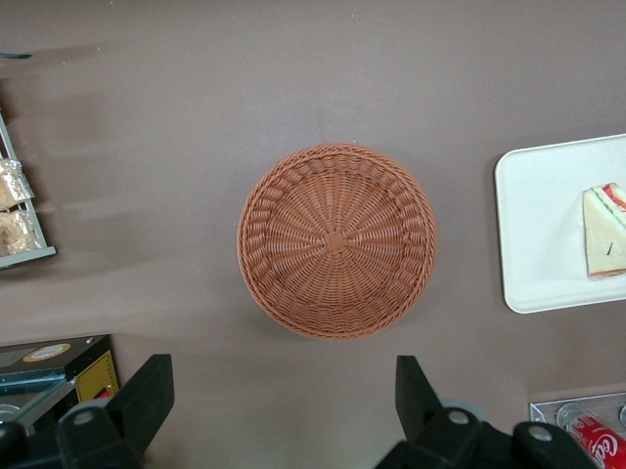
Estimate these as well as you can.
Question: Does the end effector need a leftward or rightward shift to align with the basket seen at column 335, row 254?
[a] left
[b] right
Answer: [b] right

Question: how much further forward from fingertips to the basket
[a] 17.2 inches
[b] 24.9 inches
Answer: [a] 17.2 inches

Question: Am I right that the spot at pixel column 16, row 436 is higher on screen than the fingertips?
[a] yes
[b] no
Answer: [b] no

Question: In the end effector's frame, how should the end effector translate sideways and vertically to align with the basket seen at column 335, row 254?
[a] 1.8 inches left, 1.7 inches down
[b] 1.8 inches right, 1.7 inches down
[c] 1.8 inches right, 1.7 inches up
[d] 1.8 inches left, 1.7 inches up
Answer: [b] 1.8 inches right, 1.7 inches down

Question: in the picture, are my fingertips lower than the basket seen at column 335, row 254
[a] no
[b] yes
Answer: [b] yes

